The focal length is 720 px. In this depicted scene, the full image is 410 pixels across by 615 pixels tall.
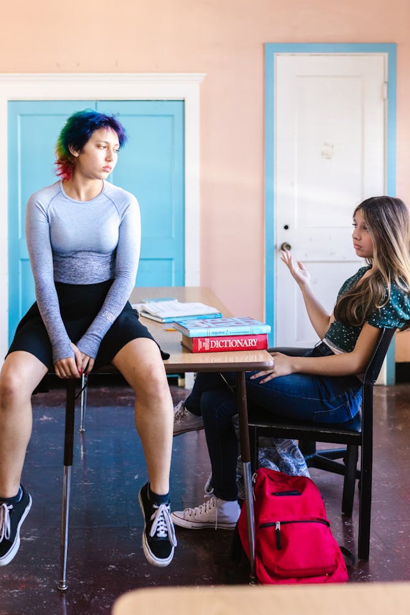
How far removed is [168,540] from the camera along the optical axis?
208cm

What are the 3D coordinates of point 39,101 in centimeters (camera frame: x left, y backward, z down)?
(114, -493, -142)

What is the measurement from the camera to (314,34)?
498cm

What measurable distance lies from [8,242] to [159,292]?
1710mm

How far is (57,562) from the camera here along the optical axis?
7.75ft

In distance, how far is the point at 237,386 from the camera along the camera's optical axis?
2183mm

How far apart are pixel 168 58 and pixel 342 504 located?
3.37 metres

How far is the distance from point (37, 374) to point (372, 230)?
3.90 feet

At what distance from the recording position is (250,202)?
5.08 metres

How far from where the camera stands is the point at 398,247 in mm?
2379

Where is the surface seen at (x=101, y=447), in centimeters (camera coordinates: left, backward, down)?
(52, -363, 71)

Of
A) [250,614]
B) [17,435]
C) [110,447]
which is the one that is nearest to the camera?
[250,614]

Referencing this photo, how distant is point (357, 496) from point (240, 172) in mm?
2712

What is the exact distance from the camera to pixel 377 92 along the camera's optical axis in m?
5.02

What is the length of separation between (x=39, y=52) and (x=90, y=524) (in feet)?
11.3

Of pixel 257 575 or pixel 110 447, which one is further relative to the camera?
pixel 110 447

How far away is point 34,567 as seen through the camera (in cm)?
233

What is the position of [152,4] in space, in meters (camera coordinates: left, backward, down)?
(0.36, -4.91, -2.08)

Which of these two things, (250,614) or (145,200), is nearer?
(250,614)

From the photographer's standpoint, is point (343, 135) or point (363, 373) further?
point (343, 135)

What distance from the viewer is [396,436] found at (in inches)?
150

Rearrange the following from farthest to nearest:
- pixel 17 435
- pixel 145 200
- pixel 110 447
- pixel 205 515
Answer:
1. pixel 145 200
2. pixel 110 447
3. pixel 205 515
4. pixel 17 435

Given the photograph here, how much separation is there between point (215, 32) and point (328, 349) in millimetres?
3171
